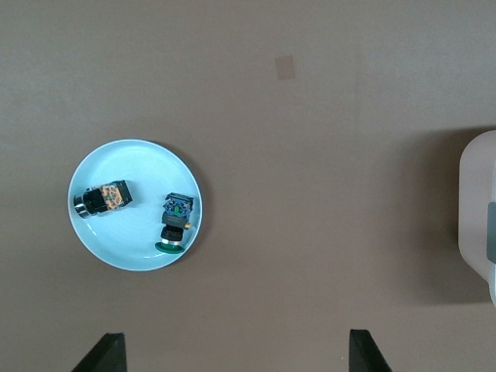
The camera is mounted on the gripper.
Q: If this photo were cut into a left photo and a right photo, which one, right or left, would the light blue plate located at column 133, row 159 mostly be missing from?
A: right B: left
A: A
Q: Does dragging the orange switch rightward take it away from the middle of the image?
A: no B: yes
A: A
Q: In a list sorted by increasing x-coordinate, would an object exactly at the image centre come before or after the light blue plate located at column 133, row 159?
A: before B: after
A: B
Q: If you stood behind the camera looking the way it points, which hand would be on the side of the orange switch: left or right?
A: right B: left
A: B
